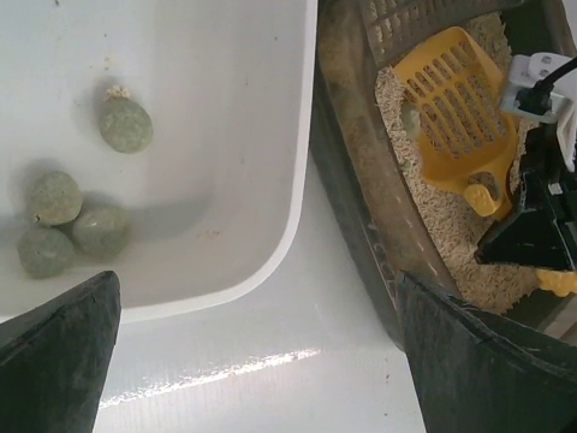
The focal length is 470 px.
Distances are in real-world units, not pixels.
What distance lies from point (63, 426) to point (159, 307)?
0.143 meters

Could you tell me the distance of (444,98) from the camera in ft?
1.310

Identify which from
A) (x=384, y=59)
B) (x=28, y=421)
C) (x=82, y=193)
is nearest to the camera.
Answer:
(x=28, y=421)

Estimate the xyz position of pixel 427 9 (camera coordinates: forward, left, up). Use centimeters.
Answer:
(34.0, -9.9, 14.8)

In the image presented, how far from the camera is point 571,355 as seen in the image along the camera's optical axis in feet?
0.269

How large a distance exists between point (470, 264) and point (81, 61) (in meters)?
0.372

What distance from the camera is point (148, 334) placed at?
0.322 metres

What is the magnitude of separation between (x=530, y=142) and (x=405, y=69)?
0.114 meters

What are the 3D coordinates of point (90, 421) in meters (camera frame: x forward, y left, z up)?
(0.119, 0.052, -0.054)

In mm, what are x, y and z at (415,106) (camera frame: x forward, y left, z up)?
(405, -107, 94)

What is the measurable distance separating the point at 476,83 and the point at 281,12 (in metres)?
0.183

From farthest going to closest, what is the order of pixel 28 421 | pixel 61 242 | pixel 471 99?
pixel 471 99 > pixel 61 242 > pixel 28 421

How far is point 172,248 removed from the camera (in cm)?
32.0

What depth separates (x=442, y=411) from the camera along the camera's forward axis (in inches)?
4.44

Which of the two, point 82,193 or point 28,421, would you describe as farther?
point 82,193

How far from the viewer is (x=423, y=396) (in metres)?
0.126

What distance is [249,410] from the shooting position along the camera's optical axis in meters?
0.365

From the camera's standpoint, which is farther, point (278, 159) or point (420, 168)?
point (420, 168)

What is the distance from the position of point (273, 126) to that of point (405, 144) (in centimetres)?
15.1

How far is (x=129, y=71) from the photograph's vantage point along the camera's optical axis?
305 millimetres

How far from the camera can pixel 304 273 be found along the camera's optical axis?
0.384 meters

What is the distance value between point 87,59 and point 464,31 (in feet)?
0.956
